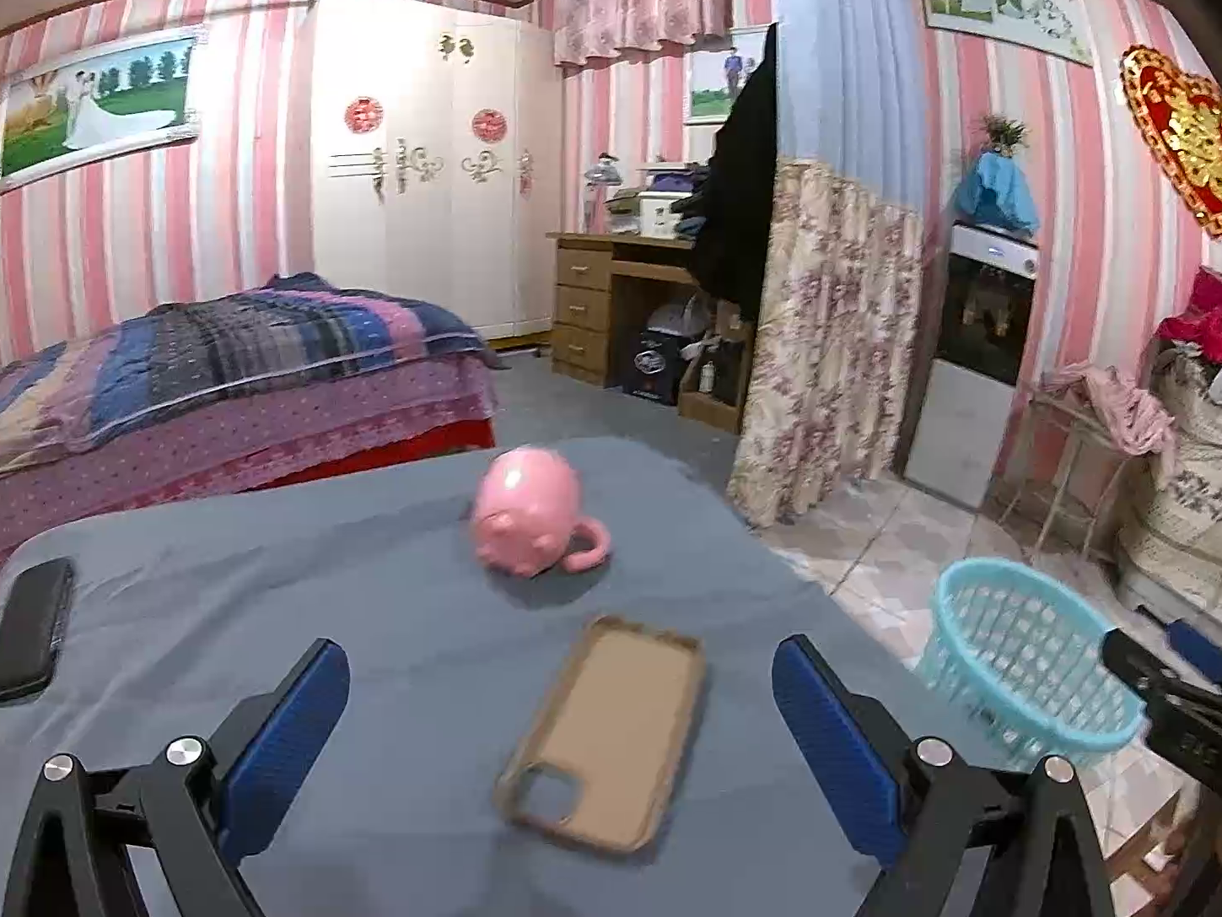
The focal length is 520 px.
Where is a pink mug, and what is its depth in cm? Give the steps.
Pixel: (529, 522)
Edge pixels: (529, 446), (544, 572)
Size in the image = sqrt((544 - 529)^2 + (572 - 446)^2) = 127 px
True size: about 9.3 cm
Distance = focal length * true size / size in the image = 520 * 9.3 / 127 = 38.1 cm
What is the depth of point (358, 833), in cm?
19.6
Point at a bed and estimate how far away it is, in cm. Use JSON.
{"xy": [179, 383], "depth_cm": 90.3}
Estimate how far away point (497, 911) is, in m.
0.170
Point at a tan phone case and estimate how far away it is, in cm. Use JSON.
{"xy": [617, 737], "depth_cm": 25.4}
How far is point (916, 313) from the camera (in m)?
1.321
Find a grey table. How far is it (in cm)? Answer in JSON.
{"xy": [390, 848], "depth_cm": 19.2}
